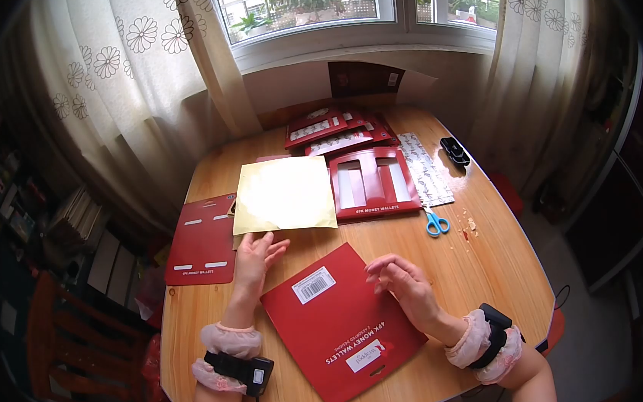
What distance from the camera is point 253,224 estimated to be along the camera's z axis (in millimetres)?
451

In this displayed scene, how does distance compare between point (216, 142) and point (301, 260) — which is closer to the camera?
point (301, 260)

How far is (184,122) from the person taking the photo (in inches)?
26.38

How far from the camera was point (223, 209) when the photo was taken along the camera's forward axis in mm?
580

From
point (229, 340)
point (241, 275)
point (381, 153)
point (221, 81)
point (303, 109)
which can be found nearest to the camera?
point (229, 340)

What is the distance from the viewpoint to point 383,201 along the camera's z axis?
0.494 meters

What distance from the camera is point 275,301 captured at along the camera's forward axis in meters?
0.380

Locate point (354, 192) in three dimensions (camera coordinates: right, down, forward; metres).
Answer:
(0.075, -0.019, 0.540)

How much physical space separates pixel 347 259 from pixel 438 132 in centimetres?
52.0

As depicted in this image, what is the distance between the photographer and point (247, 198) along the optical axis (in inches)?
19.51

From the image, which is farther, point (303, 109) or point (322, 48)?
point (303, 109)

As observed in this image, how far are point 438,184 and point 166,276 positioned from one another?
0.701 meters

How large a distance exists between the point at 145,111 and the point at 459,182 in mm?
1042

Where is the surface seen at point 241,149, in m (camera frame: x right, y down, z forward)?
(-0.270, -0.174, 0.751)

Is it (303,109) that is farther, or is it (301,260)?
(303,109)

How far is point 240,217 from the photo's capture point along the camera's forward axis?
464 millimetres

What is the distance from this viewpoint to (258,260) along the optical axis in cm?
36.7

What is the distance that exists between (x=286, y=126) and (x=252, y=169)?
0.291m

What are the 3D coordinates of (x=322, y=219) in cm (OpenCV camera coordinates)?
(0.2, 3.8, 47.0)

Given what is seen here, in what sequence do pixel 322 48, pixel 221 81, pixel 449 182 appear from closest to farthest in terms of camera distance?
pixel 449 182, pixel 221 81, pixel 322 48

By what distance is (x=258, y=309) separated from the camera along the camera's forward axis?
0.400 metres

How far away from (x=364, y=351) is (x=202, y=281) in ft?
1.188

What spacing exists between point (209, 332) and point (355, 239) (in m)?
0.324
